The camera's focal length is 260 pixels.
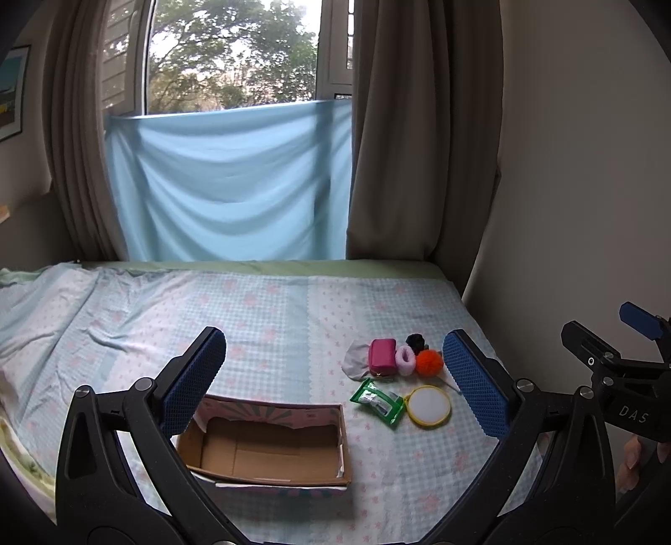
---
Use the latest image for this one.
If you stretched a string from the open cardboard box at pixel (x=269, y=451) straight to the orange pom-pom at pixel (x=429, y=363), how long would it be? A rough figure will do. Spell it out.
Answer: Forty-two centimetres.
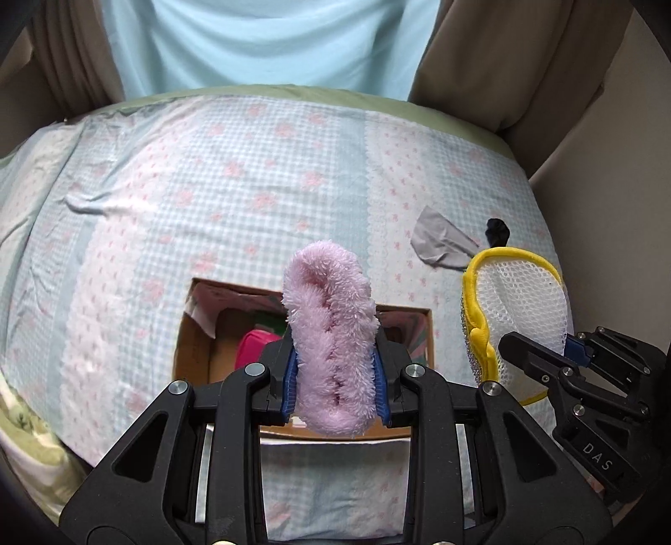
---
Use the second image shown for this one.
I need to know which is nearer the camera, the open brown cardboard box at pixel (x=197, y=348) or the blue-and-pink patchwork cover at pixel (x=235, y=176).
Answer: The open brown cardboard box.
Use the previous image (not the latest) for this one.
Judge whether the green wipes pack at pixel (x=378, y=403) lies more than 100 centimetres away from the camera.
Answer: No.
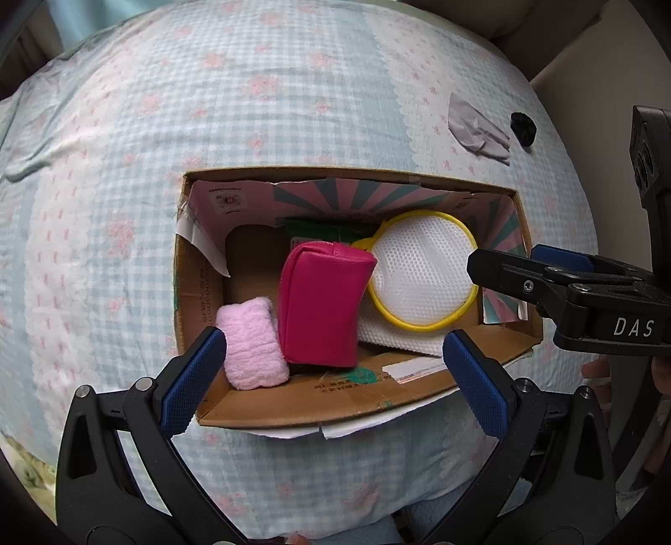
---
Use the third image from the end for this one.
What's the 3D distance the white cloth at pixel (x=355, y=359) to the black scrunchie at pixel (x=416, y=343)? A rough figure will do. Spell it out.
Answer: Seventeen centimetres.
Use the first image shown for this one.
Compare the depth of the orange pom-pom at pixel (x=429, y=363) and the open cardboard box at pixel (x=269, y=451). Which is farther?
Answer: The orange pom-pom.
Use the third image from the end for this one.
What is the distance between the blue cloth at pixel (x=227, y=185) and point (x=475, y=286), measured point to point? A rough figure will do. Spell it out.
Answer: One hundred nineteen centimetres.
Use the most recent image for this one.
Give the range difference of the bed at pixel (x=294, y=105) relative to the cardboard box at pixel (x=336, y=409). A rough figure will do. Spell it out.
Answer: Fourteen centimetres.
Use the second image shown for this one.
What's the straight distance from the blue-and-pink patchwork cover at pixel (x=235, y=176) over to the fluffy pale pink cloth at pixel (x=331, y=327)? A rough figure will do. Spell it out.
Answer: Forty-eight centimetres.
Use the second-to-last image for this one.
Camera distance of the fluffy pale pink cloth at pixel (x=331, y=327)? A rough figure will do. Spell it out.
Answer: Nine centimetres.
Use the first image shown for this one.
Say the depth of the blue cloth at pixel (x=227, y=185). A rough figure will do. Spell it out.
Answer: One hundred six centimetres.
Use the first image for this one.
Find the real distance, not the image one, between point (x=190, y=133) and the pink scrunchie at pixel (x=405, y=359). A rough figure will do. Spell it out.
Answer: One hundred nineteen centimetres.
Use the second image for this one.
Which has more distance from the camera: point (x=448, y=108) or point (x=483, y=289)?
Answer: Point (x=448, y=108).
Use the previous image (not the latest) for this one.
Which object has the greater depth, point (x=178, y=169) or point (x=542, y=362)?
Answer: Point (x=178, y=169).
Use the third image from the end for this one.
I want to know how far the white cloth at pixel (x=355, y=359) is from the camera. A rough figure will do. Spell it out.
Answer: Sixty-four centimetres.
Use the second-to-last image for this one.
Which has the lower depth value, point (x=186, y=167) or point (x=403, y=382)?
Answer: Point (x=403, y=382).
